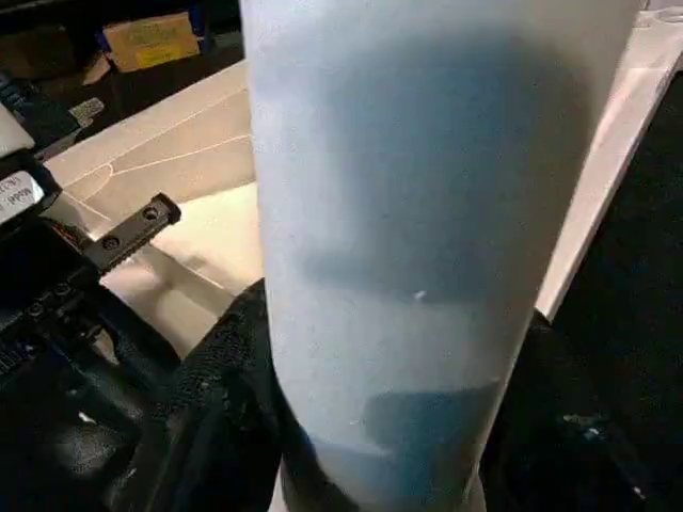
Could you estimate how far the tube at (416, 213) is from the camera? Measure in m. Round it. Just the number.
0.05
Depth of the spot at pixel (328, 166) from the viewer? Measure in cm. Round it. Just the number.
5
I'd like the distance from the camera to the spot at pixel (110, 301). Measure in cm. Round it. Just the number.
19
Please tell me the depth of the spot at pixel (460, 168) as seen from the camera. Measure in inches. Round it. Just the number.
2
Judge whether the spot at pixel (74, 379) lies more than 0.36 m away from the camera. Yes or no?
no
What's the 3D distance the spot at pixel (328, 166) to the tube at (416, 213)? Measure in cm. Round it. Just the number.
1
